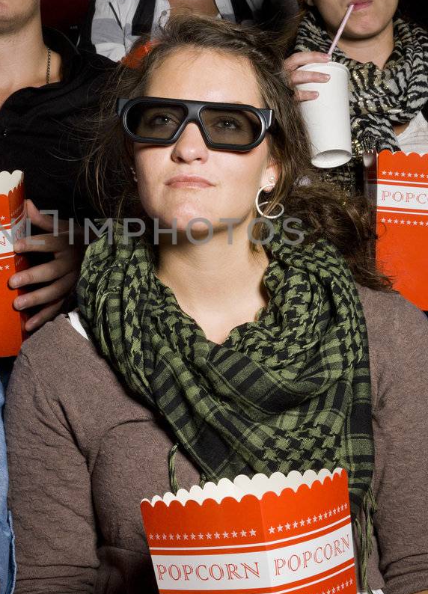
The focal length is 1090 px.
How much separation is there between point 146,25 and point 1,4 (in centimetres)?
88

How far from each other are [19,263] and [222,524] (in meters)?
0.89

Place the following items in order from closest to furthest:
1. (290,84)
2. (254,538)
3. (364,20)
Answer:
1. (254,538)
2. (290,84)
3. (364,20)

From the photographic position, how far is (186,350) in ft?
4.55

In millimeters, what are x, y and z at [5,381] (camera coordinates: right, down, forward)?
(-375, 153, 1947)

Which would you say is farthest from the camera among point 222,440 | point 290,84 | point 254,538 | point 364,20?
point 364,20

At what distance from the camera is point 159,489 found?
138 cm

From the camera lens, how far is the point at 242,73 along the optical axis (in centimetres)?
156

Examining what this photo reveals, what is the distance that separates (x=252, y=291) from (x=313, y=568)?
569 mm

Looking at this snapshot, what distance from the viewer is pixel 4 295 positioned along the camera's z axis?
1741 millimetres

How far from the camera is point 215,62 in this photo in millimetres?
1539

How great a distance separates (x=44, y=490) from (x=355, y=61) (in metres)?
1.22

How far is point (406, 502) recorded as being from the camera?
1400 mm

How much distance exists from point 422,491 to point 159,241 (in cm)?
48

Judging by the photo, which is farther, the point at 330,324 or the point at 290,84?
the point at 290,84

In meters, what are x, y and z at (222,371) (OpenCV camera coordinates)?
(0.01, 0.09, 1.36)

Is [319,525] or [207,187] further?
[207,187]

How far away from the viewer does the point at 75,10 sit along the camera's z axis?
11.2 ft

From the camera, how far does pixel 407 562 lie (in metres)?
1.38

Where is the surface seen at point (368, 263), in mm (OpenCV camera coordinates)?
(231, -51, 1656)

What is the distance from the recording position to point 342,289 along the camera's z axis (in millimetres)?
1447

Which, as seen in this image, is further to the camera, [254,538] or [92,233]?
[92,233]

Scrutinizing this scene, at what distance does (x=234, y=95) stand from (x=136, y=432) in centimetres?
49
